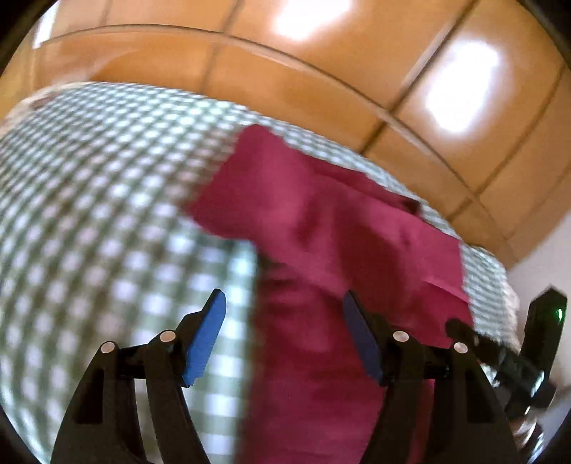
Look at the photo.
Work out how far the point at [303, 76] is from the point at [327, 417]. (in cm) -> It comes to 51.6 centimeters.
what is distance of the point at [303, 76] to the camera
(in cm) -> 35.6 centimeters from the camera.
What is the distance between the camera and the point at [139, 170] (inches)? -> That's 7.7 inches.
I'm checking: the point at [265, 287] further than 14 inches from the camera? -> Nope.
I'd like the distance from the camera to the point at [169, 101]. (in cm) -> The point at [169, 101] sits about 29.6 centimeters away.
